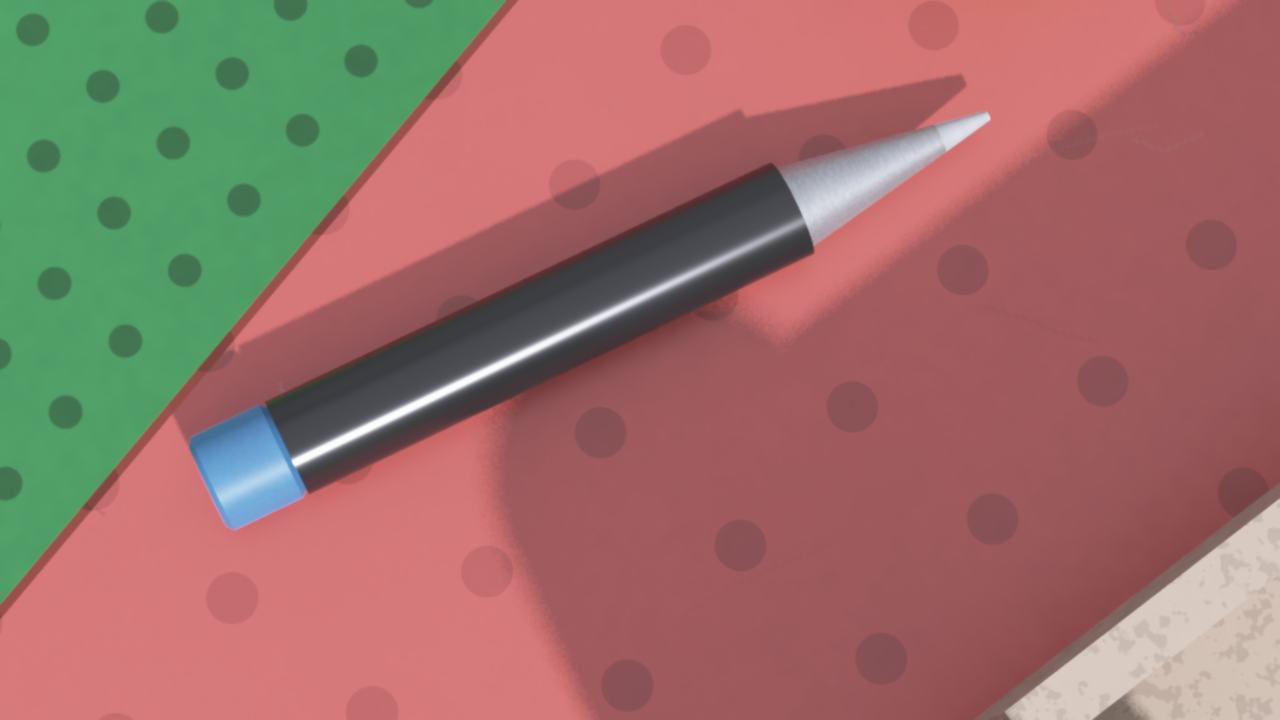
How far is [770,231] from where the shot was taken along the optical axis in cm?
63.1

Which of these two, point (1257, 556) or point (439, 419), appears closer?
point (1257, 556)

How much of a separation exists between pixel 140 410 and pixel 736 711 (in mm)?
729

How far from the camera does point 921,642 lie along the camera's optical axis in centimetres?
63.8

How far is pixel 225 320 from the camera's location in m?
1.344

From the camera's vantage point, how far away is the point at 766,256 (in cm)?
63.2

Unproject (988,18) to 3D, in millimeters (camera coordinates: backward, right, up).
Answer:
(-653, 59, 58)

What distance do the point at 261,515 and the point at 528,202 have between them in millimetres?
70

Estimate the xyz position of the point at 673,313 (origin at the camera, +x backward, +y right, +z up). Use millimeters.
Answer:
(-633, 6, 8)

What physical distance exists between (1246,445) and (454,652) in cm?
13.7

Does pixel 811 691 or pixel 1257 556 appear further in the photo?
pixel 811 691

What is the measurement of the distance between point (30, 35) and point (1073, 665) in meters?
0.856

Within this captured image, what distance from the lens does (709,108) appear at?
0.650 m

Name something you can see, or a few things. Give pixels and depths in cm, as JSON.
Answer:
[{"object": "marker", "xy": [549, 323], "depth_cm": 62.7}]

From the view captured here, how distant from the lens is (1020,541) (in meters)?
0.641

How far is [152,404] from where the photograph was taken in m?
1.339

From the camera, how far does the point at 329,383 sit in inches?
24.69
